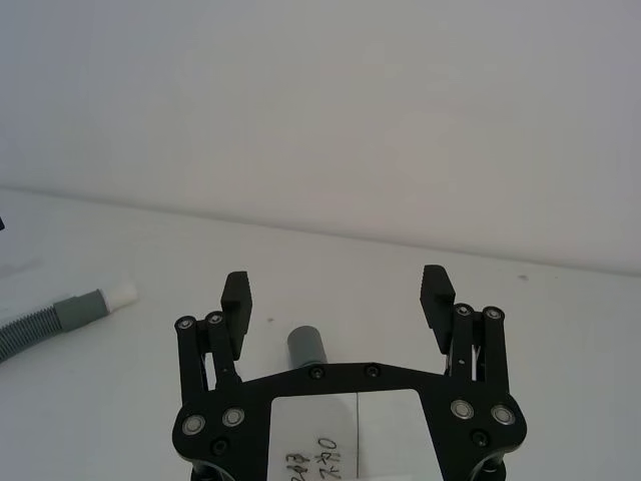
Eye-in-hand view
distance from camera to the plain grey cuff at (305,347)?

Maybe 291 millimetres.

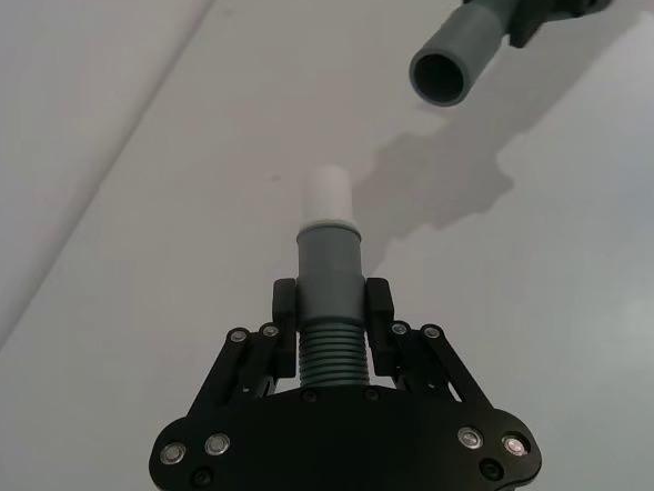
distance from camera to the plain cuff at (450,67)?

Maybe 193 millimetres.

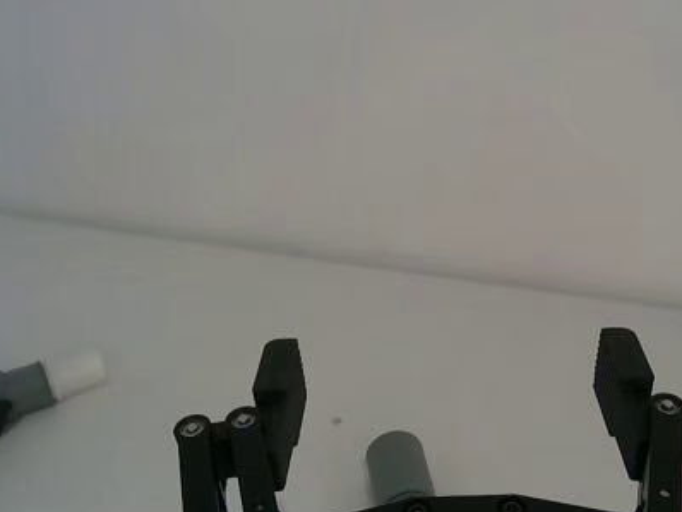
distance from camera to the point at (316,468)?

Maybe 317 millimetres.

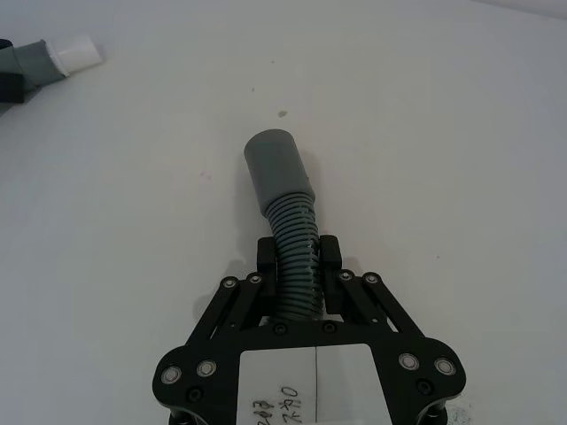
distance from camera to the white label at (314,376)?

Maybe 101 millimetres.

